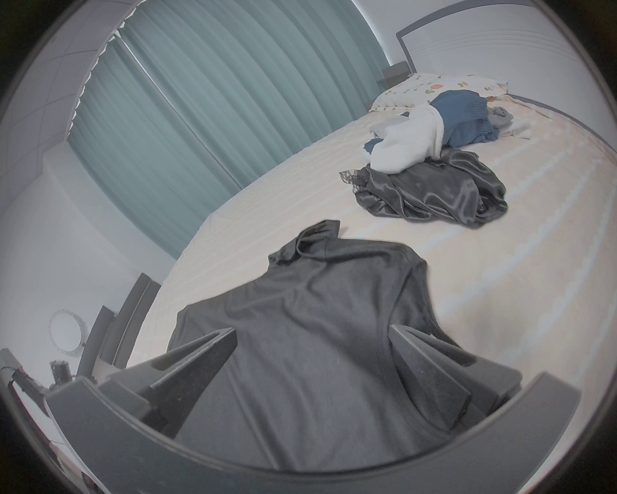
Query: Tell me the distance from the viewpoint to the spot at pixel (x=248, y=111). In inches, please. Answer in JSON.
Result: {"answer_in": 42.7}
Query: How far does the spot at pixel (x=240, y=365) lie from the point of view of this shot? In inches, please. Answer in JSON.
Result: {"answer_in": 7.9}
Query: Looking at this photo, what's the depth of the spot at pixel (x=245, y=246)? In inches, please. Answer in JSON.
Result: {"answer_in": 18.3}
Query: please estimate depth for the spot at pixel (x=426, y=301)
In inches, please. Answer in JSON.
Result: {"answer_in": 5.4}
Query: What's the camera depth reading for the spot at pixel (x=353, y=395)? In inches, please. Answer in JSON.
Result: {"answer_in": 4.8}
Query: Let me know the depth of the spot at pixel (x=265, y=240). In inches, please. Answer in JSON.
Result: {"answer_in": 16.7}
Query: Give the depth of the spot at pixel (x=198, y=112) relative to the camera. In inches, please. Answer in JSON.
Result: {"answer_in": 40.1}
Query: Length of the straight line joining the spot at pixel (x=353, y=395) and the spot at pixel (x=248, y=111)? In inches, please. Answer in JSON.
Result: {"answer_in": 65.5}
